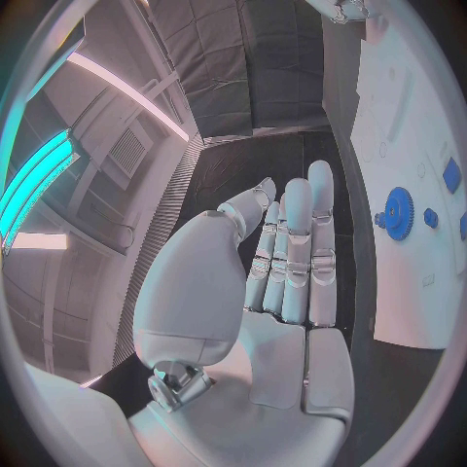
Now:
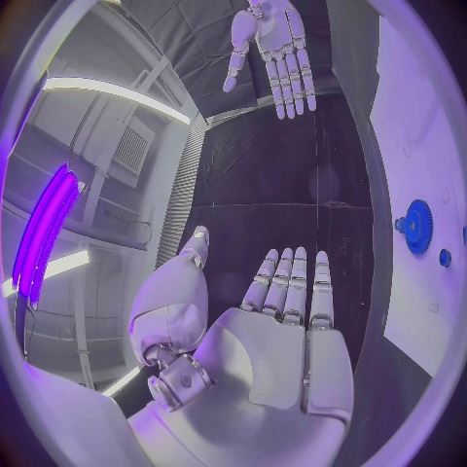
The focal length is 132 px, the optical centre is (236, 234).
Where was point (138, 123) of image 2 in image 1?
[139, 127]
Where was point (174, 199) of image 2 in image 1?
[161, 209]
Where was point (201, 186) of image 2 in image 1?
[190, 200]
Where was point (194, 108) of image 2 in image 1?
[194, 127]
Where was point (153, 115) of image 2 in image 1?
[154, 124]
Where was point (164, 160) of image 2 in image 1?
[158, 170]
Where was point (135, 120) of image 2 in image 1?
[137, 124]
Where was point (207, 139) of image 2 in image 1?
[202, 158]
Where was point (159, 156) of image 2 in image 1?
[153, 165]
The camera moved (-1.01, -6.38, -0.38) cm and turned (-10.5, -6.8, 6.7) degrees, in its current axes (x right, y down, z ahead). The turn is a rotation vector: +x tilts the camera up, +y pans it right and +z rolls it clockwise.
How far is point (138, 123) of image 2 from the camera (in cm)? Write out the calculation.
Same point in image 1: (139, 127)
Lens distortion: too large to triangulate
Estimated depth ≈ 133.1 cm
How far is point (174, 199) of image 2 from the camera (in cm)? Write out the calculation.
Same point in image 1: (161, 209)
Lens distortion: too large to triangulate
Estimated depth ≈ 130.5 cm
